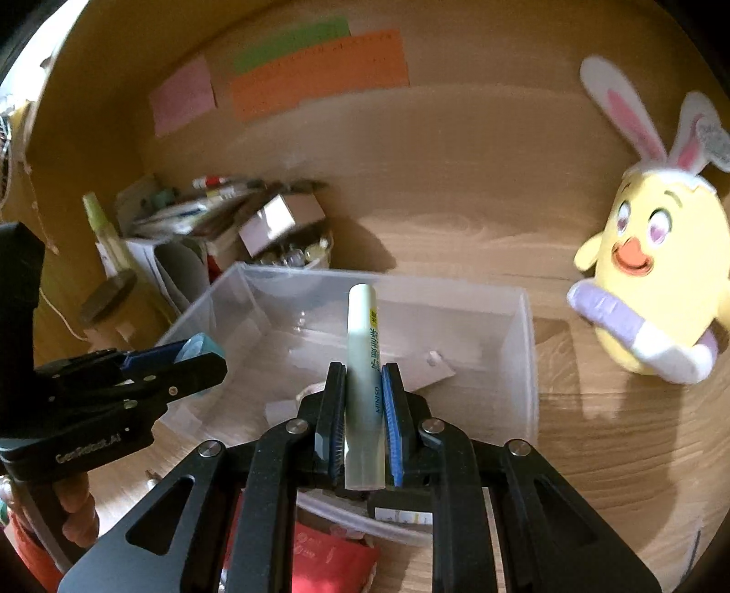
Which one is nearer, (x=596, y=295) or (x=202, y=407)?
(x=596, y=295)

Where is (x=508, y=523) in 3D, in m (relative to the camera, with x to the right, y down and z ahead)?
(0.037, 0.054, 0.046)

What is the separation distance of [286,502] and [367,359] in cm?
7.6

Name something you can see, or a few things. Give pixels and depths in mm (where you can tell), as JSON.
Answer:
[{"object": "pale green tube", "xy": [362, 365], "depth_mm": 117}, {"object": "clear bin", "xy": [525, 365]}, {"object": "tape", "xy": [197, 345], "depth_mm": 151}]

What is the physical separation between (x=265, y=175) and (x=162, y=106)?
0.23 meters

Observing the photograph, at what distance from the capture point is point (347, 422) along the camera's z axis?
101 millimetres

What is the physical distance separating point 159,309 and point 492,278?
1.272 feet

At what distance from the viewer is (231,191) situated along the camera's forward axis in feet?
0.93

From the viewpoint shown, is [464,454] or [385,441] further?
[385,441]

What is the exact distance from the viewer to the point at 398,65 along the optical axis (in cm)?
19.2

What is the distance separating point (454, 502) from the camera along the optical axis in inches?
1.82

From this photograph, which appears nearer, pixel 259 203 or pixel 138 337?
pixel 138 337

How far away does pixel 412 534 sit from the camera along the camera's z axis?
0.08m

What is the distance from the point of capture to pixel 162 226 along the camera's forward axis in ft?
0.81

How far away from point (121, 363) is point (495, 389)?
0.878 ft

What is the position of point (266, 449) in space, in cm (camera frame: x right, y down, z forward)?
(-2.5, 3.9, 6.5)

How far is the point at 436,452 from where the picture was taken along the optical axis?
0.07 m

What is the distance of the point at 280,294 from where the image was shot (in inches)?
10.30
